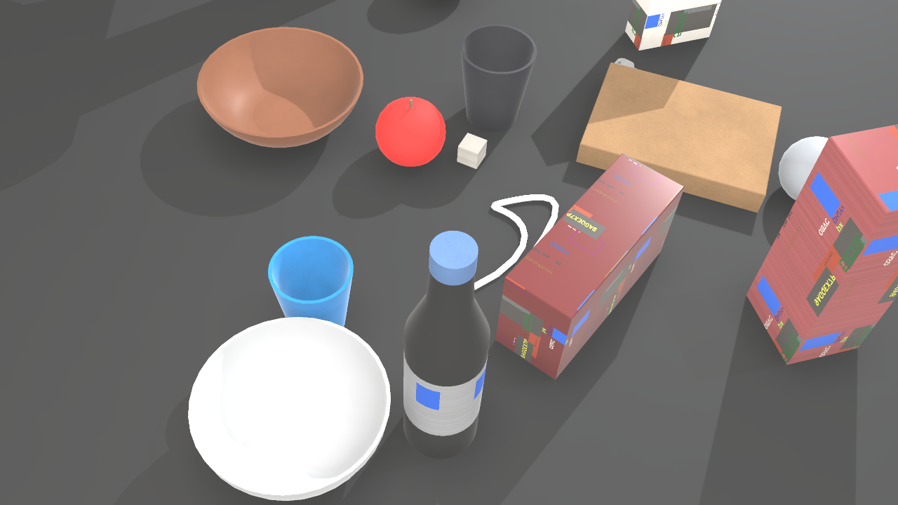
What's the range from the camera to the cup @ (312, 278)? ~78.4 cm
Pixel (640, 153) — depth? ~90.0 cm
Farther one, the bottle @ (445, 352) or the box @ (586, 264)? The box
